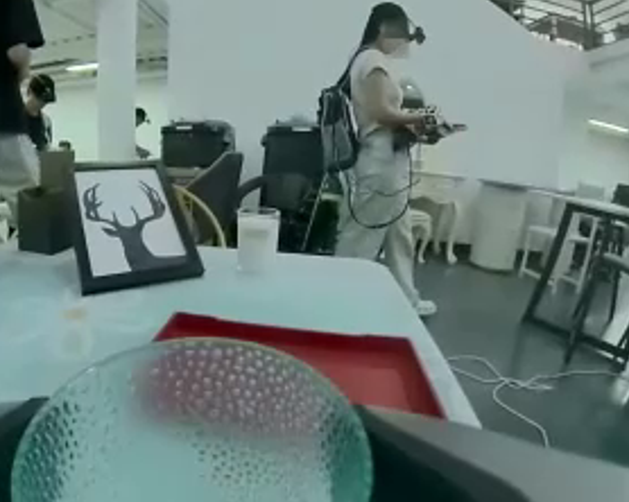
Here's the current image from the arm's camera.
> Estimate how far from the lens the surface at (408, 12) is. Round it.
276 cm
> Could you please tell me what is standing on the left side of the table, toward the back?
It is a black-framed picture of a deer with antlers.
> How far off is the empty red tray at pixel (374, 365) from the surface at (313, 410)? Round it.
20 cm
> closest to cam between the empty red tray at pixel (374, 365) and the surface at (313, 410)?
The surface at (313, 410)
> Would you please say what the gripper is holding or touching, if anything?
A clear, bumpy-textured glass dish
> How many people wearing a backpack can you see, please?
There is one person wearing a backpack.
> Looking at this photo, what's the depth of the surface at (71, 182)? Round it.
36 cm
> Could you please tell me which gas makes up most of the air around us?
Nitrogen
